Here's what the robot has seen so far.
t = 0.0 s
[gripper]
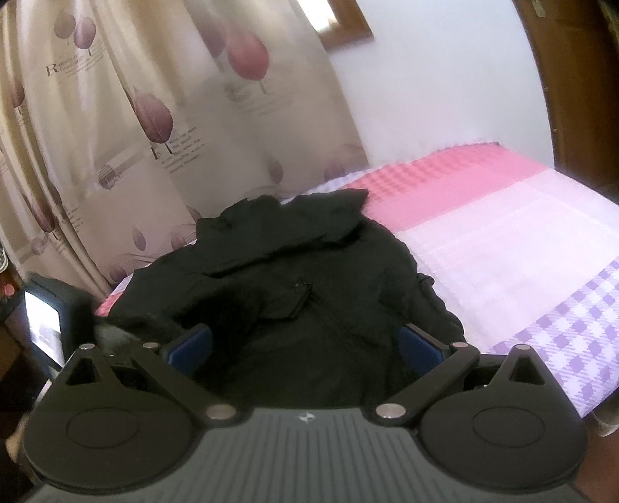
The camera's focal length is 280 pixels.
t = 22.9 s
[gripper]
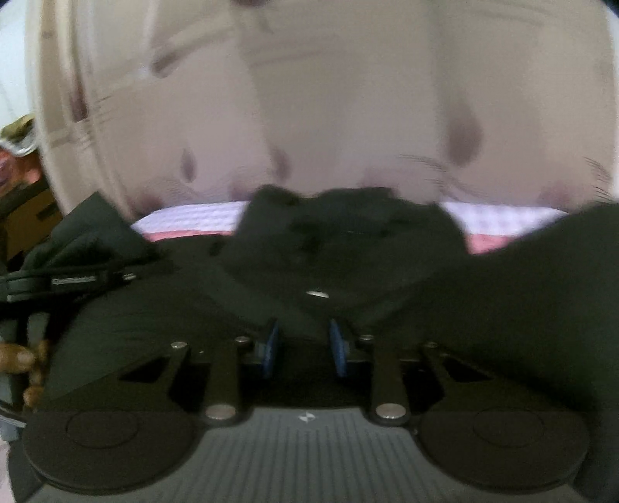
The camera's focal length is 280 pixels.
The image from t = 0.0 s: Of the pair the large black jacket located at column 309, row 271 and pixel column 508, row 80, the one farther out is pixel column 508, row 80.
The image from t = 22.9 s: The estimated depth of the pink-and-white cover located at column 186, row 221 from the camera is 504 millimetres.
